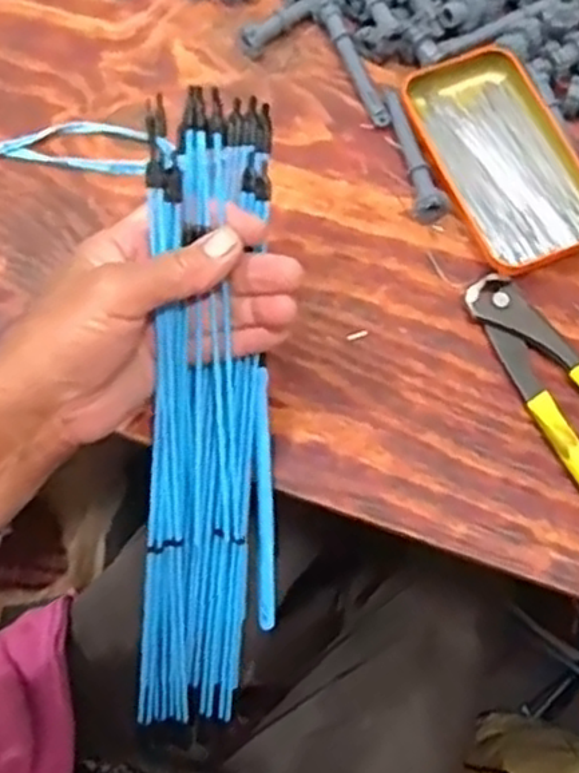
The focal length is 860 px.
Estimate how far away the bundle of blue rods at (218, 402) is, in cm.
43.7
